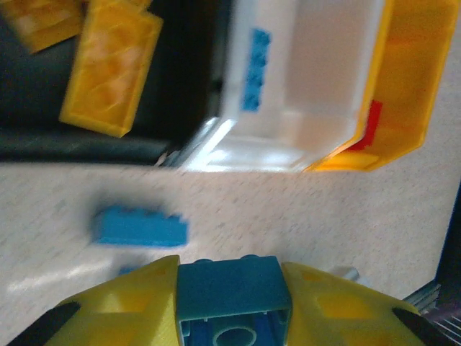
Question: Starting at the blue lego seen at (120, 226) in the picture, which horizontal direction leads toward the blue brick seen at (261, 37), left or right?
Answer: right

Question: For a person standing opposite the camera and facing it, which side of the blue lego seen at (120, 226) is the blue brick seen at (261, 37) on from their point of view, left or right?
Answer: left

